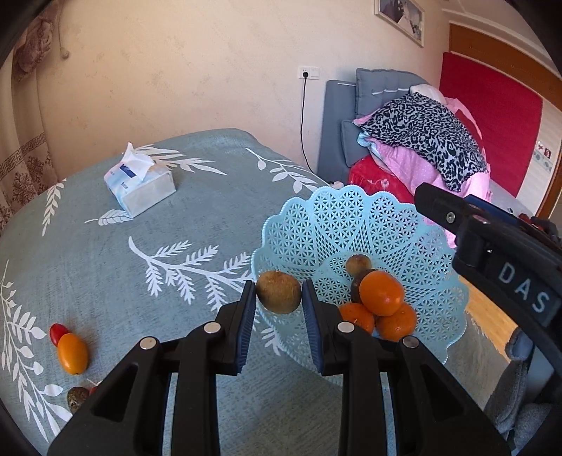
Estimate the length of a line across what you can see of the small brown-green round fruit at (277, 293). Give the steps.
Actual size ~ 2.4 cm
Endpoints: (270, 311), (285, 273)
Apparent size = sqrt((285 - 270)**2 + (311 - 273)**2) = 41 px
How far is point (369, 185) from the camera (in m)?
1.272
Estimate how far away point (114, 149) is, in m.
0.766
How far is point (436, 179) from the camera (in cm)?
87.4
